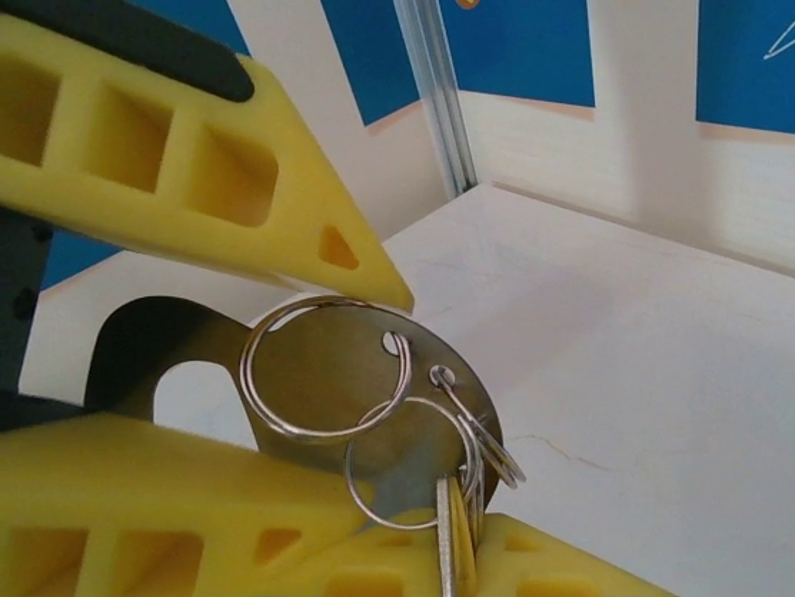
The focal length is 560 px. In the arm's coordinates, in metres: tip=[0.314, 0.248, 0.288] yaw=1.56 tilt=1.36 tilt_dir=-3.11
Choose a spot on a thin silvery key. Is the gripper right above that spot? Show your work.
Thin silvery key: pixel (449, 549)
Spot straight below the gripper: (462, 543)
Gap right in the image ≈ 0.001 m
Gap up in the image ≈ -0.011 m
Image right, in the arm's axes = (cos(yaw), sin(yaw)) = (cos(1.56), sin(1.56)) = (0.011, 1.000)
Image up, in the arm's axes = (-sin(yaw), cos(yaw)) = (-1.000, 0.011)
Move = gap right × image right + gap up × image up = 0.001 × (0.011, 1.000) + (-0.011) × (-1.000, 0.011) = (0.011, 0.001) m
New position = tip + move = (0.314, 0.248) + (0.011, 0.001) = (0.325, 0.249) m
Distance to move = √(0.011² + 0.001²) = 0.011 m
Lined up (within 0.02 m)? 0.011 < 0.02, so yes
